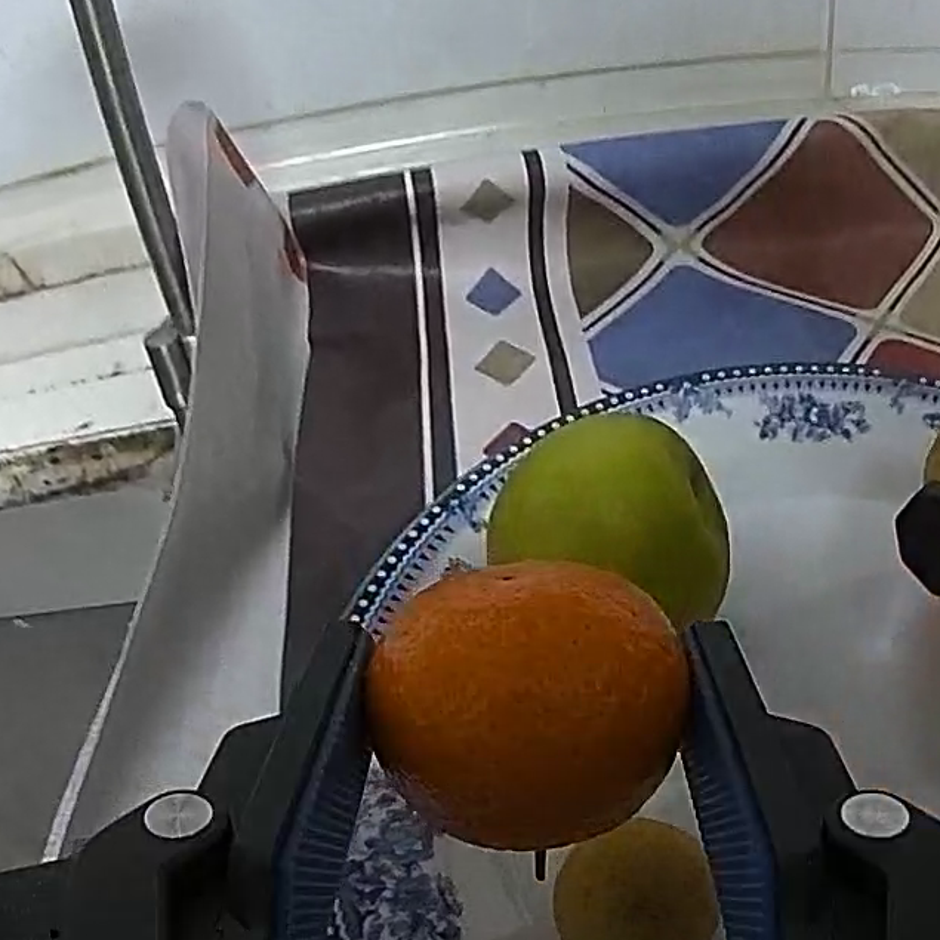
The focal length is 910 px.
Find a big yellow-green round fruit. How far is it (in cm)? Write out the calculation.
Pixel: (612, 493)
Opposite edges: (511, 469), (728, 544)
Apparent span = sqrt((728 - 511)^2 + (544 - 469)^2) = 230 px
Real span ≈ 4.5 cm
Depth = focal length * real span / apparent span = 910 * 4.5 / 230 = 17.8 cm
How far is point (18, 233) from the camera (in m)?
0.28
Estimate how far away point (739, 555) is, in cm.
20.2
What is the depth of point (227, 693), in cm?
17.5
